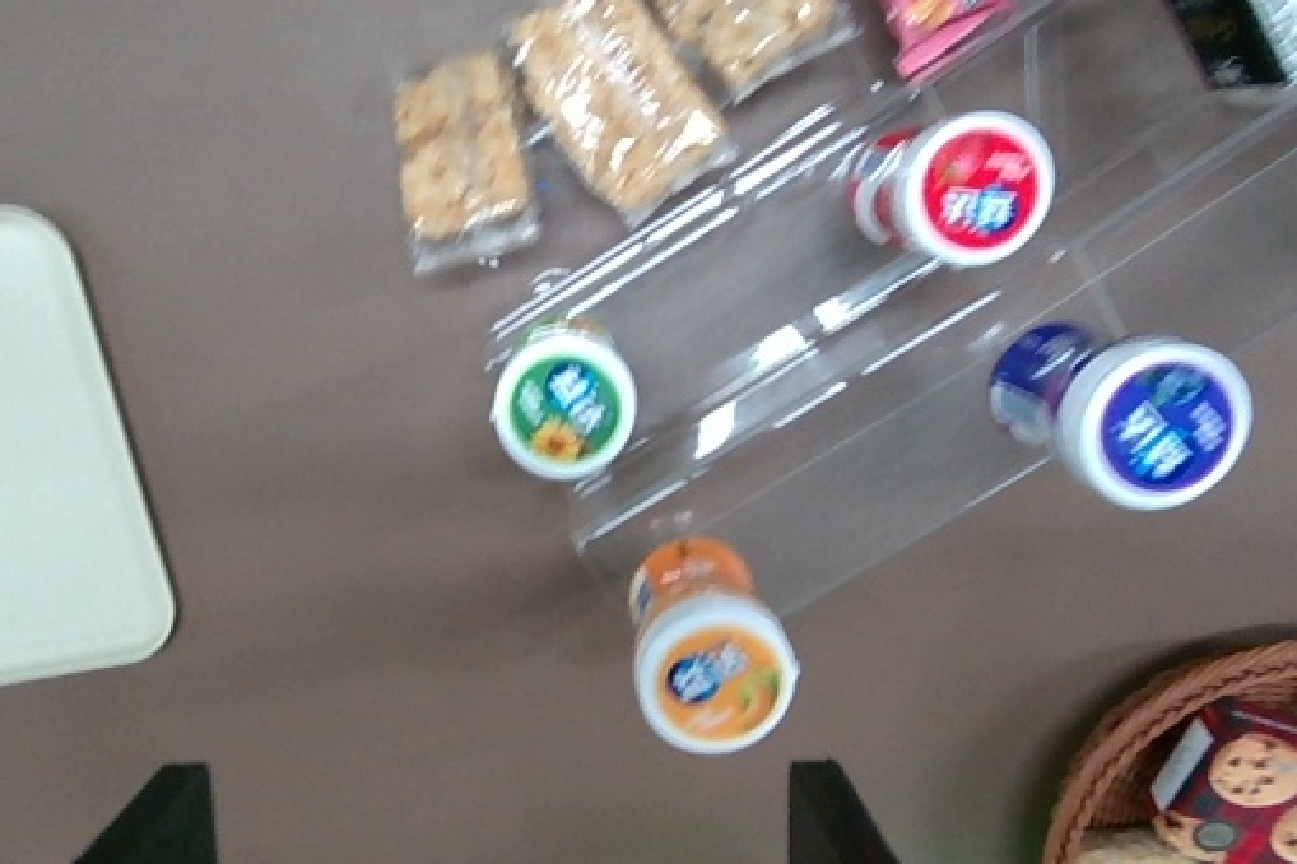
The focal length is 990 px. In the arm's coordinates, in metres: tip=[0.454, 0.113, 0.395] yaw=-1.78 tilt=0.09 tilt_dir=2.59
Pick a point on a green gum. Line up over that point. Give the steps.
Green gum: at (566, 406)
Spot straight below the gripper: (566, 446)
Error right in the picture ≈ 0.001 m
Error up in the picture ≈ 0.016 m
Picture right, in the arm's axes = (cos(yaw), sin(yaw)) = (cos(-1.78), sin(-1.78)) = (-0.208, -0.978)
Picture up, in the arm's axes = (-sin(yaw), cos(yaw)) = (0.978, -0.208)
Move = error right * picture right + error up * picture up = 0.001 * (-0.208, -0.978) + 0.016 * (0.978, -0.208) = (0.015, -0.004) m
Target = tip + move = (0.454, 0.113) + (0.015, -0.004) = (0.469, 0.109) m
Length of the move = sqrt(0.015^2 + (-0.004)^2) = 0.016 m
Already lined up (within 0.02 m)? 0.016 < 0.02, so yes
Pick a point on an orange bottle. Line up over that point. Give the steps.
Orange bottle: at (709, 663)
Spot straight below the gripper: (566, 446)
Error right in the picture ≈ 0.051 m
Error up in the picture ≈ -0.065 m
Picture right, in the arm's axes = (cos(yaw), sin(yaw)) = (cos(-1.78), sin(-1.78)) = (-0.208, -0.978)
Picture up, in the arm's axes = (-sin(yaw), cos(yaw)) = (0.978, -0.208)
Move = error right * picture right + error up * picture up = 0.051 * (-0.208, -0.978) + (-0.065) * (0.978, -0.208) = (-0.074, -0.036) m
Target = tip + move = (0.454, 0.113) + (-0.074, -0.036) = (0.380, 0.077) m
Length of the move = sqrt((-0.074)^2 + (-0.036)^2) = 0.082 m
Already lined up (within 0.02 m)? 0.082 >= 0.02, so no
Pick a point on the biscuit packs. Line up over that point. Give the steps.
Biscuit packs: at (612, 64)
Spot straight below the gripper: (566, 446)
Error right in the picture ≈ 0.021 m
Error up in the picture ≈ 0.161 m
Picture right, in the arm's axes = (cos(yaw), sin(yaw)) = (cos(-1.78), sin(-1.78)) = (-0.208, -0.978)
Picture up, in the arm's axes = (-sin(yaw), cos(yaw)) = (0.978, -0.208)
Move = error right * picture right + error up * picture up = 0.021 * (-0.208, -0.978) + 0.161 * (0.978, -0.208) = (0.153, -0.054) m
Target = tip + move = (0.454, 0.113) + (0.153, -0.054) = (0.607, 0.059) m
Length of the move = sqrt(0.153^2 + (-0.054)^2) = 0.162 m
Already lined up (within 0.02 m)? 0.162 >= 0.02, so no
